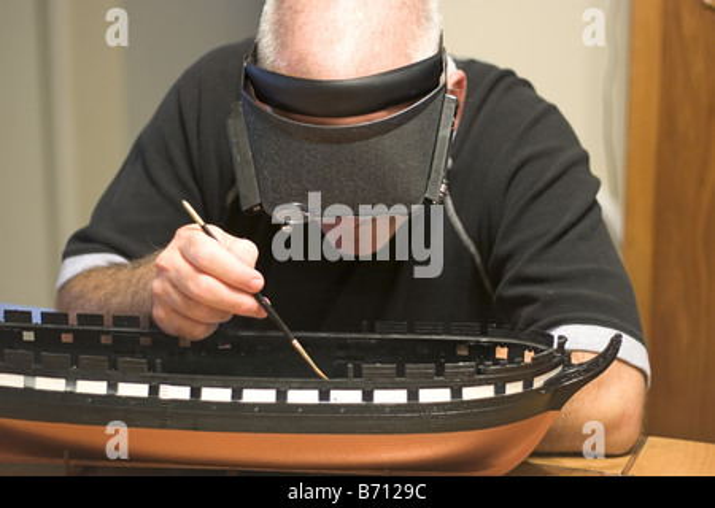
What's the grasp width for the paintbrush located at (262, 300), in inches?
~0.2 inches.
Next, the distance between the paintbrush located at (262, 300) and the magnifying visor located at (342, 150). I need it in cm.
~15.2 centimetres.
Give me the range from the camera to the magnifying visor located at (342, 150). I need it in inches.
~41.2 inches.
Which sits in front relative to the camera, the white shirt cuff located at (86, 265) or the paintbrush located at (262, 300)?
The paintbrush.
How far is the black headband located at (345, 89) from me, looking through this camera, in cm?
~105.6 centimetres.
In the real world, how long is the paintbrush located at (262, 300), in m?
~0.184 metres.
